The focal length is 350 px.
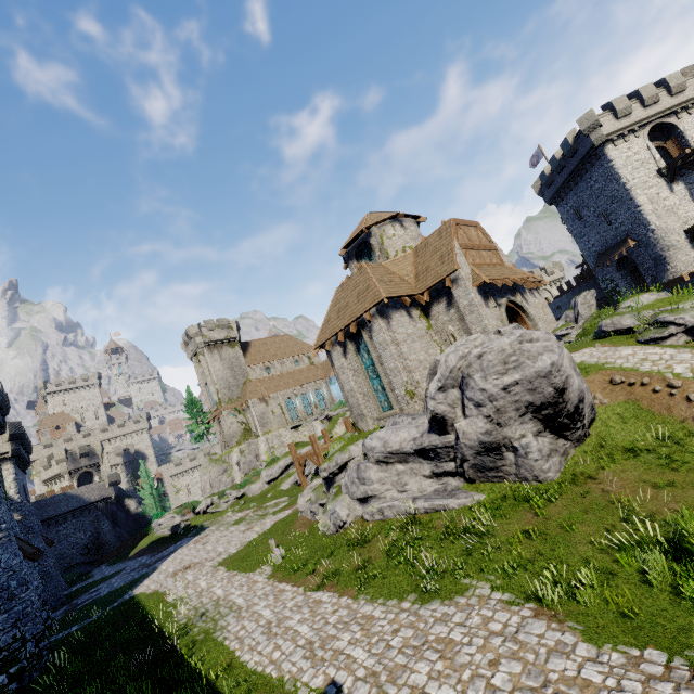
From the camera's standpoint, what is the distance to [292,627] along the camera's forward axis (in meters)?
10.8

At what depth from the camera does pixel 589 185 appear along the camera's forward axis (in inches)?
1391

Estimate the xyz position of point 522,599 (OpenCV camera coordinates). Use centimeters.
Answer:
(408, 587, 808)

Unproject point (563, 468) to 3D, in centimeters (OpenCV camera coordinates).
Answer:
(752, 424, 1205)

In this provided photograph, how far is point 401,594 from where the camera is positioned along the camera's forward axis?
10102 mm

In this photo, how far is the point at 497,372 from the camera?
11.5m

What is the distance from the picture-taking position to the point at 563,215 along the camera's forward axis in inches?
1602

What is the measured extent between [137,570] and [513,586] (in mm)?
34502

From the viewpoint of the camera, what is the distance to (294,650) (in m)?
9.59

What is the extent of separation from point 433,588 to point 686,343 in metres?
15.5

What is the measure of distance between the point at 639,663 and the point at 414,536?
7.71 metres

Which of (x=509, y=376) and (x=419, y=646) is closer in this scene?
(x=419, y=646)

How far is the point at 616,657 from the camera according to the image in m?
5.90

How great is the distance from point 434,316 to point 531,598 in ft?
44.3

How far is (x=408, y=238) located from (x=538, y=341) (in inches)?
512

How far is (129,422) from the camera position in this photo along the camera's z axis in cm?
7569

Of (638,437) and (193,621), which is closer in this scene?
(638,437)

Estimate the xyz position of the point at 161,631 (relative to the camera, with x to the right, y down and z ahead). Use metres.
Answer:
(-7.76, 11.88, 14.48)

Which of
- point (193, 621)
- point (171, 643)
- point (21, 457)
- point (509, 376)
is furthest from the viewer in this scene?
point (21, 457)

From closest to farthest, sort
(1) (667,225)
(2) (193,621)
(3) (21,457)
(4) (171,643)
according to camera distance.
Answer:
(4) (171,643), (2) (193,621), (1) (667,225), (3) (21,457)

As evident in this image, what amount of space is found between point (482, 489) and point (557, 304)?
155 ft

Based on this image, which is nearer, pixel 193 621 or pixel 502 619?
pixel 502 619

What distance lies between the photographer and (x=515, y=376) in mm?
11289
